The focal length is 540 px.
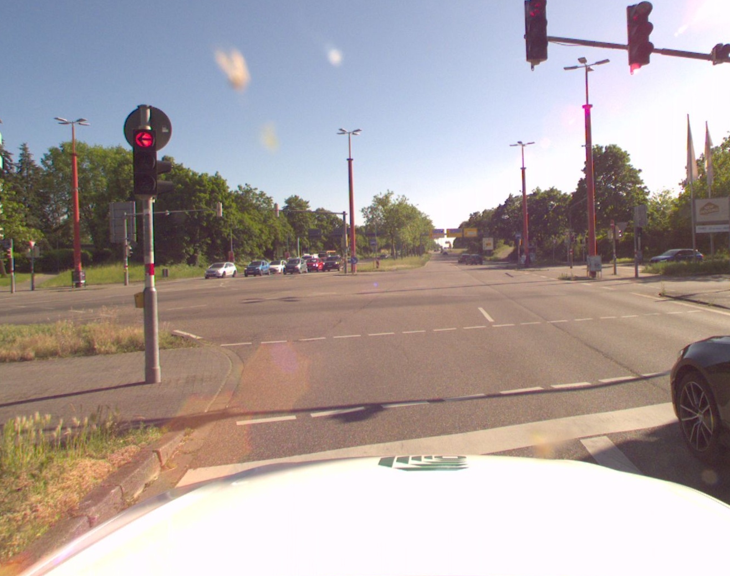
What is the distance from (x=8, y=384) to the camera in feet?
24.7

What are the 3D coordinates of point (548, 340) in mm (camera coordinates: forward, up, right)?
(9424, -919, 3329)

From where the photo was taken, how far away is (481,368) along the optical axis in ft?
23.9

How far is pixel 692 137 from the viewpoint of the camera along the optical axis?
32.1 m

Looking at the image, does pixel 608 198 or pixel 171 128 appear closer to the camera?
pixel 171 128

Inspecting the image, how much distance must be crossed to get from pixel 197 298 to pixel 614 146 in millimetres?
58214

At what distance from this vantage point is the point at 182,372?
781 cm

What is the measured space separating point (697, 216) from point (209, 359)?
111 ft

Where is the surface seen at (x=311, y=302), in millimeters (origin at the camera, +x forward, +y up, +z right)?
(18465, -453, -1700)

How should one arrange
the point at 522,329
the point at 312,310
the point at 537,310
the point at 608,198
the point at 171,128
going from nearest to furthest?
1. the point at 171,128
2. the point at 522,329
3. the point at 537,310
4. the point at 312,310
5. the point at 608,198

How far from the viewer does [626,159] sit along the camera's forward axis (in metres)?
59.6

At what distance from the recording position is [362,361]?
26.7ft

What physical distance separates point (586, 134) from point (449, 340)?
2546 centimetres

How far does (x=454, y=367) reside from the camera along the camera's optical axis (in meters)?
7.38

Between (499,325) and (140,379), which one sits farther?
(499,325)

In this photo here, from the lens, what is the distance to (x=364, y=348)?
9388 mm

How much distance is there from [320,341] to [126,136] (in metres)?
4.76

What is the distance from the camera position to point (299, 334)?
11.3 metres

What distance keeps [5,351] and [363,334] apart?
607cm

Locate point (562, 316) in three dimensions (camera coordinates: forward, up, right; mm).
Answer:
(12530, -676, 4786)

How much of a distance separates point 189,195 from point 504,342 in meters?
62.9

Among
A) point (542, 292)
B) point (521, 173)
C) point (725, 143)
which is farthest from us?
point (521, 173)

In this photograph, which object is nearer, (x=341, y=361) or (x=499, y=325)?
(x=341, y=361)
